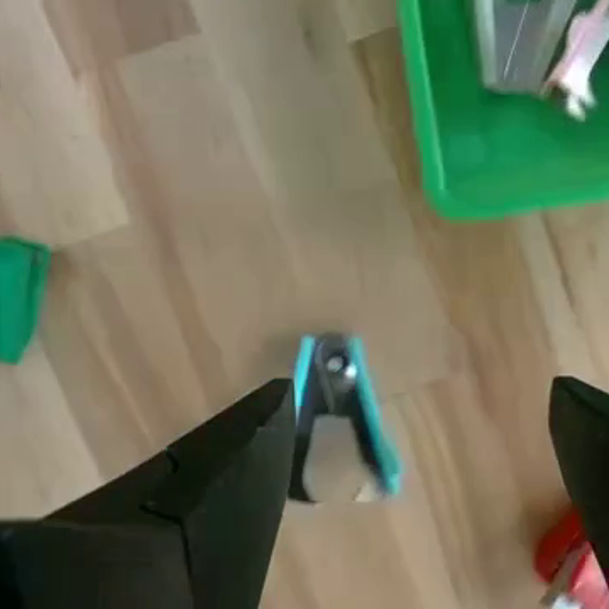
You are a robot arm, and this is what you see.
the teal staple remover near (340, 415) sideways correction ... Left 23 mm
the teal staple remover near (340, 415) approach depth from fingertips ... 62 mm
